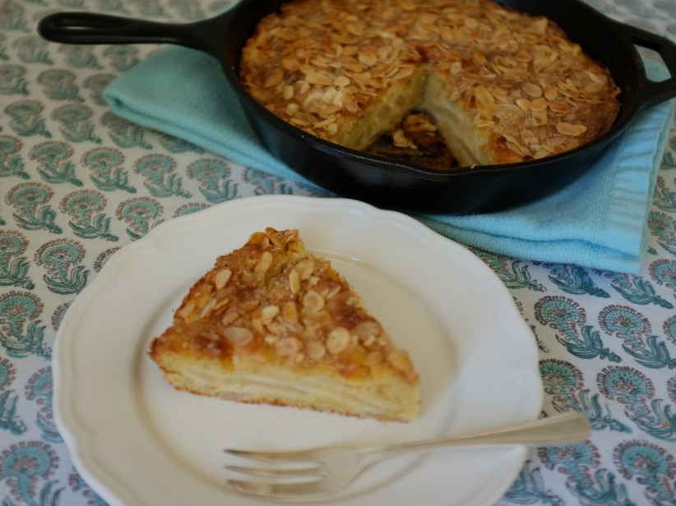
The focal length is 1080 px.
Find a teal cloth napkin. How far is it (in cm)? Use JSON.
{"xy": [517, 231], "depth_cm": 59.5}
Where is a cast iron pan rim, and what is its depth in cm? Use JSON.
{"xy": [395, 163], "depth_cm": 56.3}
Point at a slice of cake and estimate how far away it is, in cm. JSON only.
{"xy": [284, 336], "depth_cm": 51.5}
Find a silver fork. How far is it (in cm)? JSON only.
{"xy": [355, 460], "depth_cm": 49.1}
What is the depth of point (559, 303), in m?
0.581
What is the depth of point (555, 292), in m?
0.588
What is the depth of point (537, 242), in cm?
59.8
